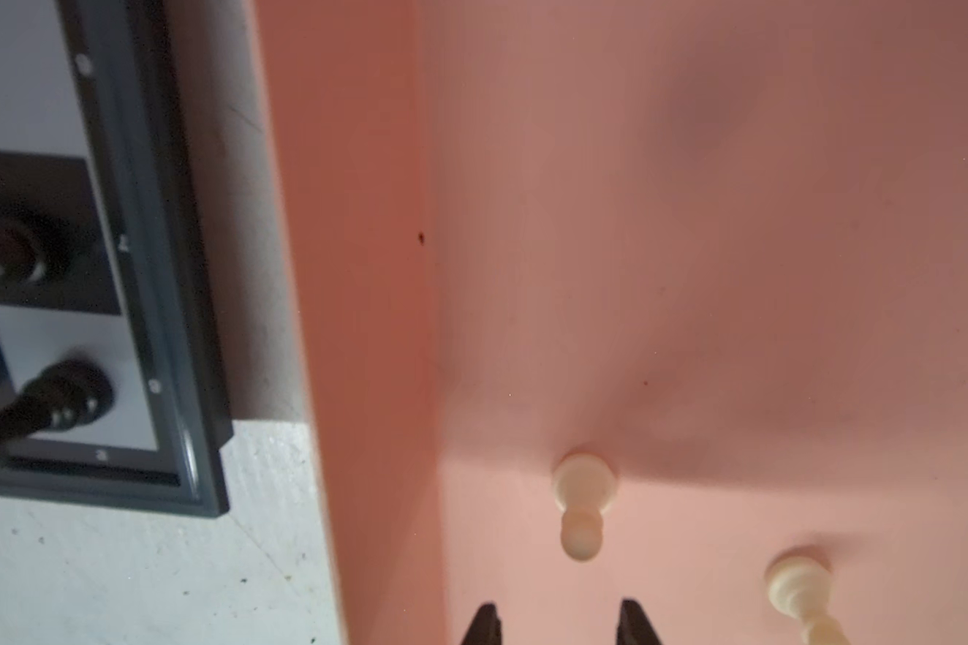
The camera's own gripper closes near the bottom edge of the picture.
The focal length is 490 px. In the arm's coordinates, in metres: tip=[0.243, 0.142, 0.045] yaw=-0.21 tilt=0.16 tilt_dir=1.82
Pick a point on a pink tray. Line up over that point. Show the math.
Pink tray: pixel (787, 216)
Going straight down, the gripper lands at: (558, 516)
Gap right in the picture ≈ 0.046 m
Gap up in the picture ≈ 0.070 m
Picture right, in the arm's axes = (cos(yaw), sin(yaw)) = (cos(-0.21), sin(-0.21)) = (0.978, -0.208)
Picture up, in the arm's axes = (-sin(yaw), cos(yaw)) = (0.208, 0.978)
Move = gap right × picture right + gap up × picture up = 0.046 × (0.978, -0.208) + 0.070 × (0.208, 0.978) = (0.060, 0.059) m
Goal = tip + move = (0.243, 0.142) + (0.060, 0.059) = (0.303, 0.201) m
Length of the move = √(0.060² + 0.059²) = 0.084 m
Lined up before the move (within 0.02 m)? 0.084 ≥ 0.02, so no
